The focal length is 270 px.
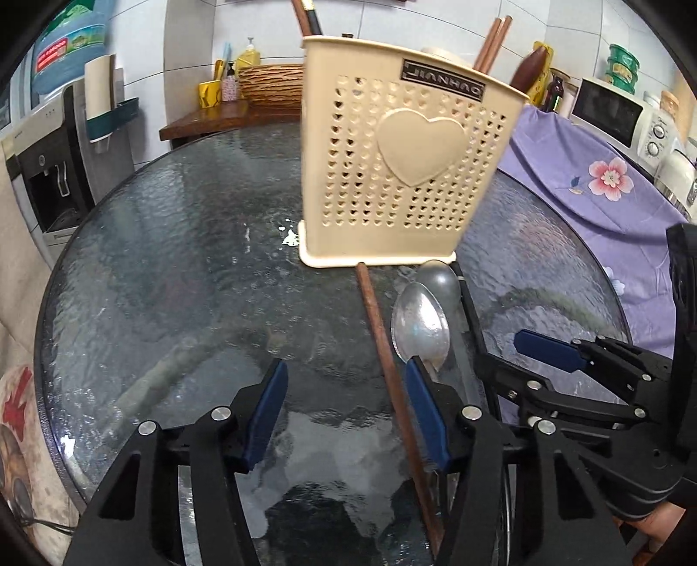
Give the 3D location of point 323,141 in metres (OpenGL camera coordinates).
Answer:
(-0.013, 0.081, -0.127)

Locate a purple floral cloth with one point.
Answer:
[588,182]

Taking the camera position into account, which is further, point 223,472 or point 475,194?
point 475,194

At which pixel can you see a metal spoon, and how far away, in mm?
[420, 324], 153 mm

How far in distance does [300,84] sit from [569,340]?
76.2 cm

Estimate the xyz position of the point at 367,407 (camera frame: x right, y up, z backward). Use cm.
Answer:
(1.0, -6.2, -13.5)

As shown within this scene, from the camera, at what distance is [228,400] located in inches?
4.98

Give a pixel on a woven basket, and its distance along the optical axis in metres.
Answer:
[270,85], 0.535 metres

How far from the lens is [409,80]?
0.335 ft

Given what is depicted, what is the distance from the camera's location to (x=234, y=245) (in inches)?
8.18

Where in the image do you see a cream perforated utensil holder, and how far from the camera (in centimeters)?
(400, 174), 14.9 centimeters

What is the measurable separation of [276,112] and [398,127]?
0.640 metres

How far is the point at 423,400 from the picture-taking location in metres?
0.091

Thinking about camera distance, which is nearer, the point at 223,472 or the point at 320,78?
the point at 223,472

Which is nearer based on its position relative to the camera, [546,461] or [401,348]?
[546,461]

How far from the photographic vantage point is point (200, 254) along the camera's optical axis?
19.7cm

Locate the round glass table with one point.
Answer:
(174, 270)

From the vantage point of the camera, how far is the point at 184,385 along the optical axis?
0.416 feet

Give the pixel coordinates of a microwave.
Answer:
[618,113]

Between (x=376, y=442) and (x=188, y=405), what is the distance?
0.104 m

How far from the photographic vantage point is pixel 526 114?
0.700 meters

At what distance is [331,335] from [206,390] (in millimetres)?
82

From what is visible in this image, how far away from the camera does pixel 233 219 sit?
0.767ft
